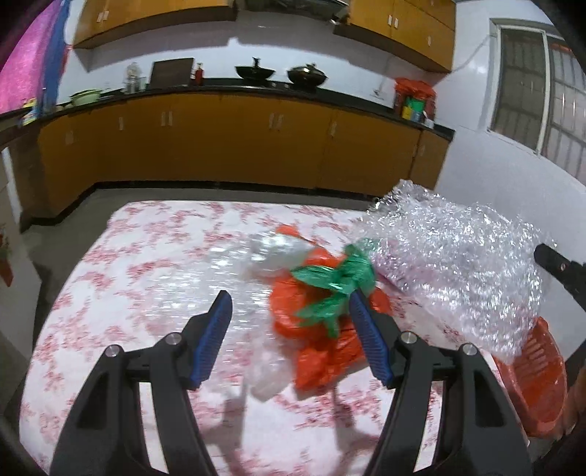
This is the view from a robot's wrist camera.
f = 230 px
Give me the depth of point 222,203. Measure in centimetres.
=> Roughly 39.4 cm from the viewpoint.
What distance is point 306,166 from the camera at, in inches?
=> Maybe 62.6 in.
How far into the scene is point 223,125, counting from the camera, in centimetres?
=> Its depth is about 133.0 cm.
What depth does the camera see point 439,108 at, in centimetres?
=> Roughly 158.5 cm from the viewpoint.
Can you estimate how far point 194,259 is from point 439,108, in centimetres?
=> It comes to 245.1 cm.
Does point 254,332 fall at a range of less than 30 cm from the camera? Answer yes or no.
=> yes
